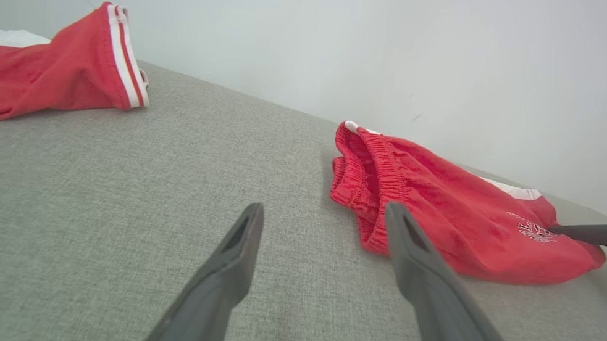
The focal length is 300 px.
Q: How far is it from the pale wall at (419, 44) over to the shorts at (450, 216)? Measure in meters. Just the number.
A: 0.39
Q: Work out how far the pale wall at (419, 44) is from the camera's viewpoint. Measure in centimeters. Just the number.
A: 52
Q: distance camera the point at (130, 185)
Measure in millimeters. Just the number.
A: 207
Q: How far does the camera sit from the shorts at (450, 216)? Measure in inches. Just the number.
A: 10
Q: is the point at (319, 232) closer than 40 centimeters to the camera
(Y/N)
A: Y
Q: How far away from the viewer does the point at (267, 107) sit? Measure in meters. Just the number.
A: 0.39
